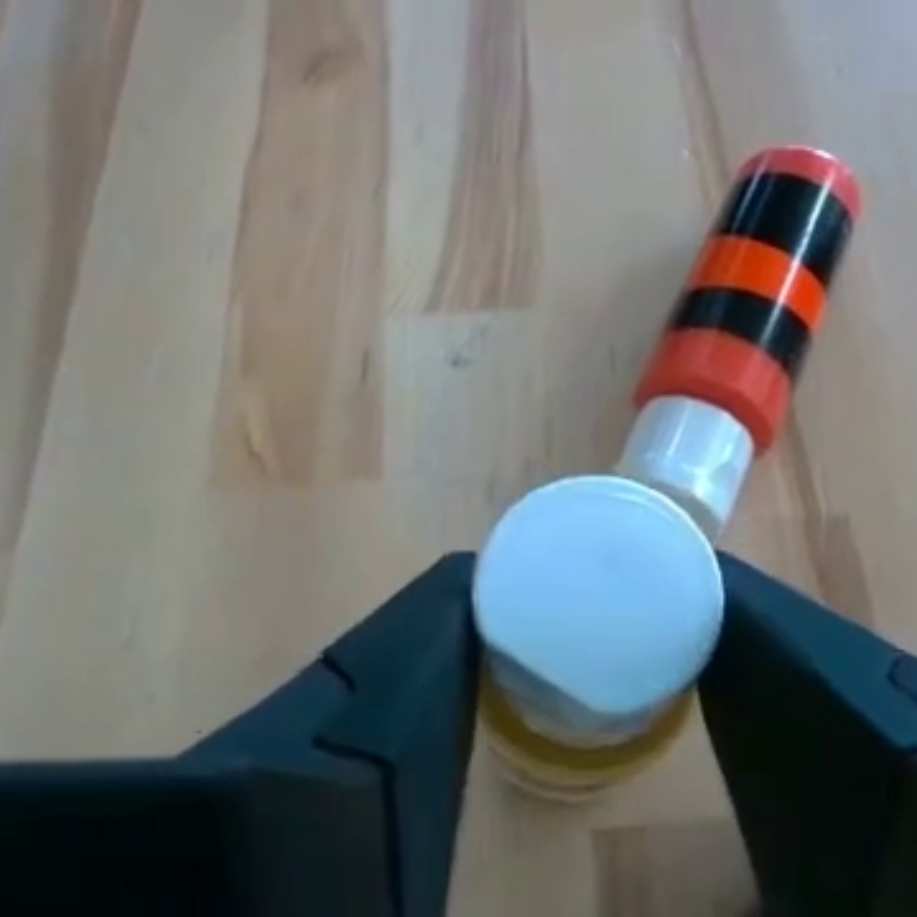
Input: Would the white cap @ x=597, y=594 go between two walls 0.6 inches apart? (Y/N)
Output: N
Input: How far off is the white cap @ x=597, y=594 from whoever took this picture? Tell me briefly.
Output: Approximately 3.6 inches.
